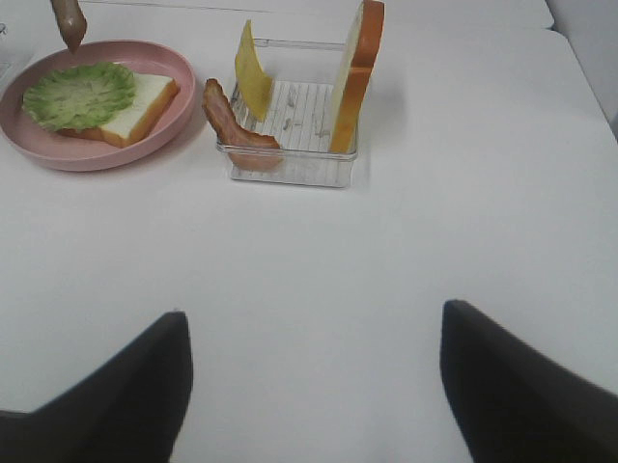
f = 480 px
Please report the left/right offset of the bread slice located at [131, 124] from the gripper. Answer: Left 17.2 cm.
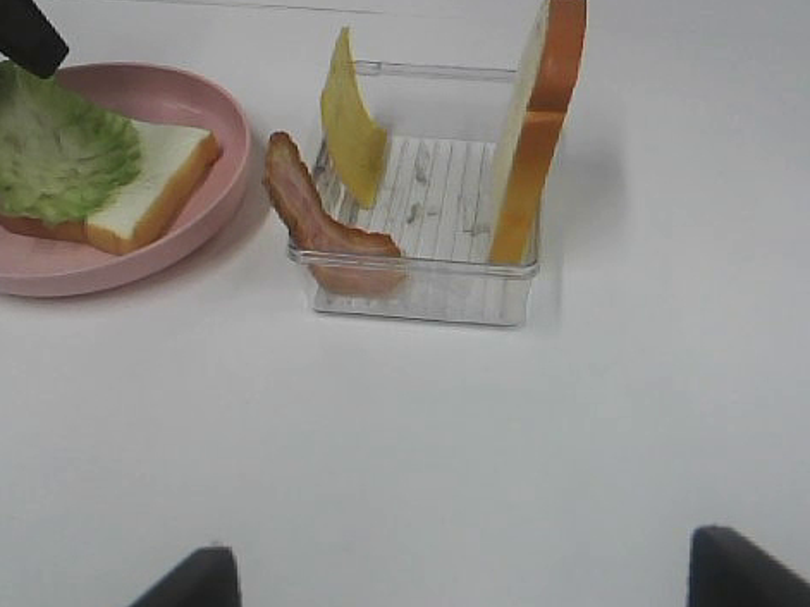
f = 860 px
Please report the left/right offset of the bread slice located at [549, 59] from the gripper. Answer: Right 5.3 cm.
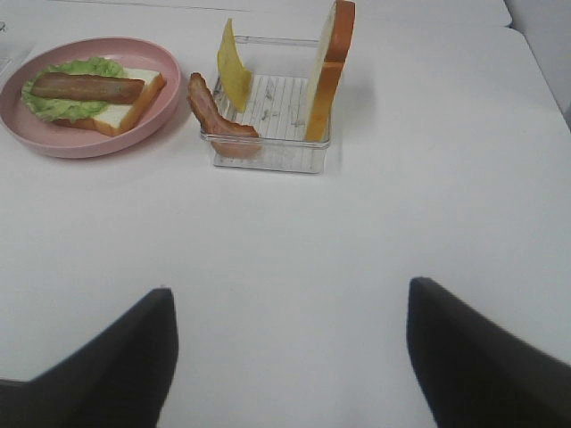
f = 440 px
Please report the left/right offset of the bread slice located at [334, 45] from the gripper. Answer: Right 5.1 cm.
